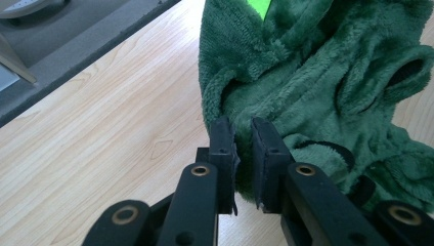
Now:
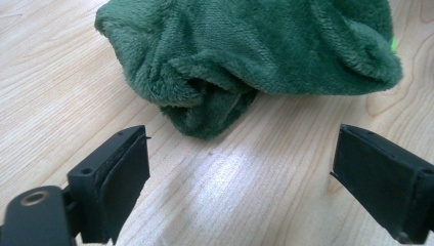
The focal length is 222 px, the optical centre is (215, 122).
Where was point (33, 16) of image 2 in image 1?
[181, 143]
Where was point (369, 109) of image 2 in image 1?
out of view
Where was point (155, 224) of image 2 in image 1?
out of view
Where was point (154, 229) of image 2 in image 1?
out of view
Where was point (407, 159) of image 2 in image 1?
on the gripper
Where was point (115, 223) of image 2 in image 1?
on the gripper
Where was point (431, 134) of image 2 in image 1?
out of view
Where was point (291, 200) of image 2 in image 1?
out of view
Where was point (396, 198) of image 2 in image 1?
on the gripper
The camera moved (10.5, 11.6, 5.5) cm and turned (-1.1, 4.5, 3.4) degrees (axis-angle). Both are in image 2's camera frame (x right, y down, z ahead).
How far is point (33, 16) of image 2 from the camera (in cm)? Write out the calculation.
Same point in image 1: (181, 143)
Lens distortion: small
With the camera's turn undone = (181, 143) rotated by (1.1, -4.5, -3.4) degrees = (164, 142)
Shift in x = 164 - 33 = 131 px
Pixels from centre = 164 - 215 = -51 px
Depth = (focal length · move right - pixels from centre · move ahead) / shift = (222 · 10.5 - (-51) · 5.5) / 131 = (2331 - (-280.5)) / 131 = 2611.5 / 131 = 19.9 cm
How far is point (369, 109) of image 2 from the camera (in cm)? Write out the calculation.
Same point in image 1: out of view, so can't triangulate
Depth ≈ 13.6 cm
